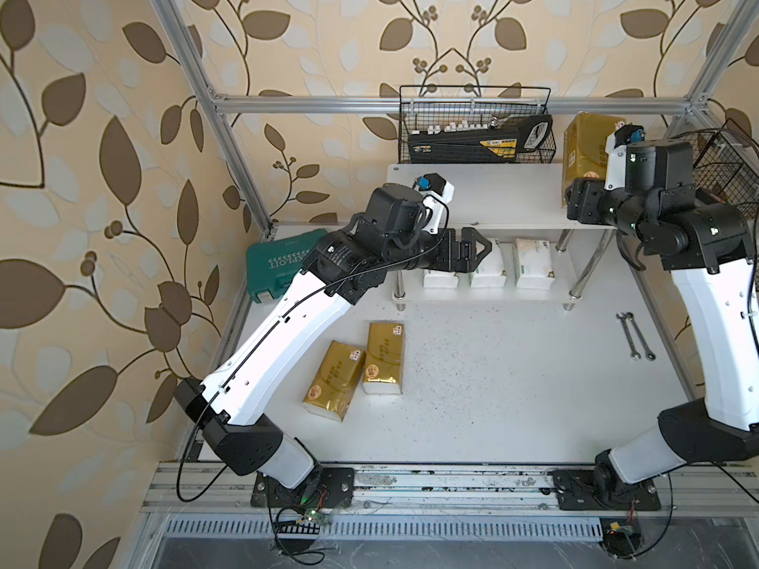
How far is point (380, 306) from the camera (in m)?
1.037
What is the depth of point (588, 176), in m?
0.612
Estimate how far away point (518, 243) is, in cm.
102.8
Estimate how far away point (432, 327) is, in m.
0.996
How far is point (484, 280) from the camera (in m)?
0.969
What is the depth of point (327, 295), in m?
0.428
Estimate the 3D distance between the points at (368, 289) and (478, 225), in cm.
35.0
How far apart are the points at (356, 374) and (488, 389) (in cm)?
31.5
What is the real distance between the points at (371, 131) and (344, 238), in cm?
62.0
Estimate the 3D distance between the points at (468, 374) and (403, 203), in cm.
58.3
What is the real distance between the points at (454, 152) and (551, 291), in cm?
43.9
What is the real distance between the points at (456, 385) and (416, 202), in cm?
56.9
